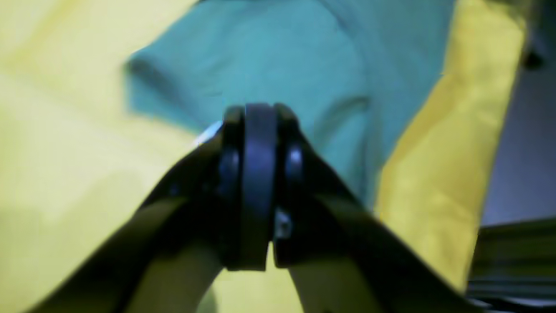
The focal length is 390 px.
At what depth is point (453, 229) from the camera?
1.093ft

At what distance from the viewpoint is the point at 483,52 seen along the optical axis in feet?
1.347

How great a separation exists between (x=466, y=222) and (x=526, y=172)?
1.345 metres

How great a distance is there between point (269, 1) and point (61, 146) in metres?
0.208

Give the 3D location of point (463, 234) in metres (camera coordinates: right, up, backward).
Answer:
(0.153, -0.065, -0.335)

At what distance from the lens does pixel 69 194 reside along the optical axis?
240mm

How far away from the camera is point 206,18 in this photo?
316mm

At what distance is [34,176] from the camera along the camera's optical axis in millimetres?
236

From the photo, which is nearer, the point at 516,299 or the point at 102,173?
the point at 102,173

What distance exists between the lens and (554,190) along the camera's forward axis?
1.482m

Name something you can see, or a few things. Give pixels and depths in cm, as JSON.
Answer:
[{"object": "T-shirt", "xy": [303, 41], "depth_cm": 33.8}]

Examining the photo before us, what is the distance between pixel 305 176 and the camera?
0.304ft

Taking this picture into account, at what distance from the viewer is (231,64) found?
311mm

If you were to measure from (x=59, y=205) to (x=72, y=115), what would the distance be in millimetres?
62

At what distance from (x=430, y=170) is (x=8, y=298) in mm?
321

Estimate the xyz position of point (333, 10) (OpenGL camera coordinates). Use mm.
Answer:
(50, 134, -359)

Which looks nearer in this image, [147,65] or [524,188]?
[147,65]

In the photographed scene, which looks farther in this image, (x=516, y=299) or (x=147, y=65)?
(x=516, y=299)
